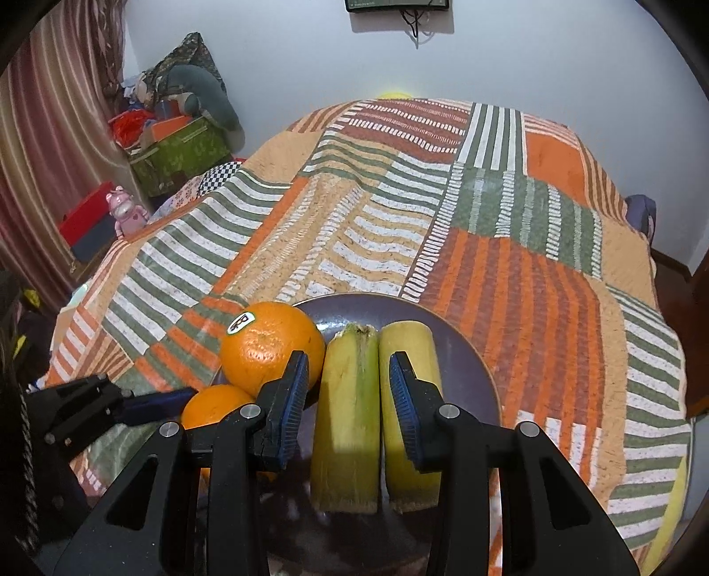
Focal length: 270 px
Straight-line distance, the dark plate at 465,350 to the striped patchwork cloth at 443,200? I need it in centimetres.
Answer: 20.1
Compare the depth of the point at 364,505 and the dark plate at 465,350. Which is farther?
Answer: dark plate at 465,350
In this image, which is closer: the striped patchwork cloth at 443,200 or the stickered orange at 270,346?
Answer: stickered orange
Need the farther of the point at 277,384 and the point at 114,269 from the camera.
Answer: point at 114,269
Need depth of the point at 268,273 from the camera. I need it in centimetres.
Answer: 24.8
